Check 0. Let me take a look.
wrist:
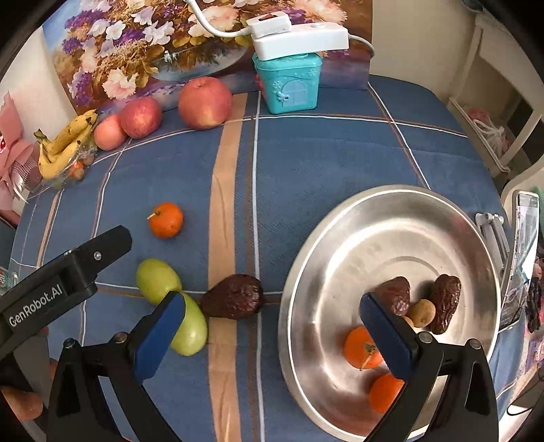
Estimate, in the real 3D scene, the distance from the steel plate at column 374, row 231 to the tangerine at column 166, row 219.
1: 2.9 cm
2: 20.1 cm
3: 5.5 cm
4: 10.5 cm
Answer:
2
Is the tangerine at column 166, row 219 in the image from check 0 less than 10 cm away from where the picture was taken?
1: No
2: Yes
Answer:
1
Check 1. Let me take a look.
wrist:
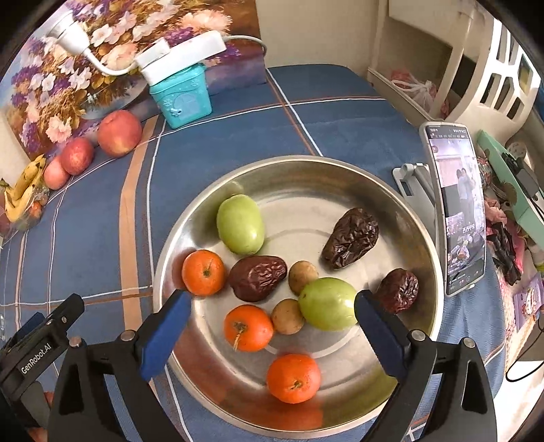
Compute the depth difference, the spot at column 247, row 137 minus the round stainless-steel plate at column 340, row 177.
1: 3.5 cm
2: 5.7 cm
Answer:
2
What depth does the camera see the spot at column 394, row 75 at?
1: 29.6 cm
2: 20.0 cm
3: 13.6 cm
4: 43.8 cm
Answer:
1
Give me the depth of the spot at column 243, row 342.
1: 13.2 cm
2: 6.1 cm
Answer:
1
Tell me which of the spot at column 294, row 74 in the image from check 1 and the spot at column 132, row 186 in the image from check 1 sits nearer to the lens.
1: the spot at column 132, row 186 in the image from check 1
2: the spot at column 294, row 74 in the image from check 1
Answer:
1
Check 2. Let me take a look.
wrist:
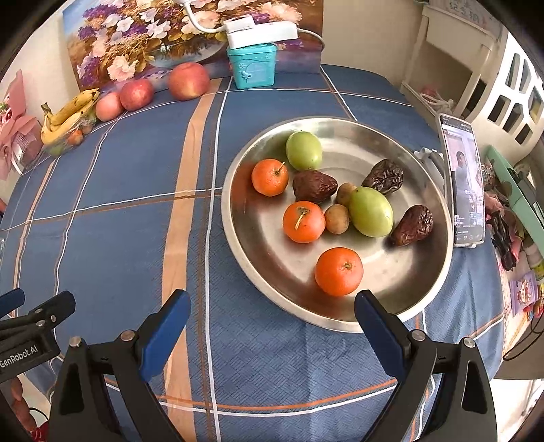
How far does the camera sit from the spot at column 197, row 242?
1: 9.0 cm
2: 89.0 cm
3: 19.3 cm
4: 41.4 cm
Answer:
3
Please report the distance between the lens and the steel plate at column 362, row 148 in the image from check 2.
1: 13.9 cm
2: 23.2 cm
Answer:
2
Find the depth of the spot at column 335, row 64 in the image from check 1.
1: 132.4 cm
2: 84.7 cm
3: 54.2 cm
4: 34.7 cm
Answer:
4
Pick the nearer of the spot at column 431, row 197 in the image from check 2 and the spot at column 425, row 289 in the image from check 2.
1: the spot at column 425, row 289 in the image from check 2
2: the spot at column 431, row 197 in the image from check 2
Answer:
1
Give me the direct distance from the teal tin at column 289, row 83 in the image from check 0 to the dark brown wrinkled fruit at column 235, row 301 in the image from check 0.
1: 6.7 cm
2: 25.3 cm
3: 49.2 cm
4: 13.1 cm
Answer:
2
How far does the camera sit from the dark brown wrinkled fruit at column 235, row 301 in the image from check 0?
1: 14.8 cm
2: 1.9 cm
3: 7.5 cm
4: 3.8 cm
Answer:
1
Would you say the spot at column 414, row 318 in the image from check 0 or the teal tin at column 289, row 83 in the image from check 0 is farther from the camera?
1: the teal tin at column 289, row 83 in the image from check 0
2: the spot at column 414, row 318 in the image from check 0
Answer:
1
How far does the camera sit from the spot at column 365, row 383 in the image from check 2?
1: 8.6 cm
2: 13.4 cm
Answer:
2
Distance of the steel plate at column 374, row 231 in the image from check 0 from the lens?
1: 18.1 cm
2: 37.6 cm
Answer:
1
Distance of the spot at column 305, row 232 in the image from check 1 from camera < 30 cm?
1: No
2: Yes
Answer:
2
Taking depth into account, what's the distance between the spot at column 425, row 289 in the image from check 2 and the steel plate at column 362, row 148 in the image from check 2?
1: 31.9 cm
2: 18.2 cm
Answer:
2
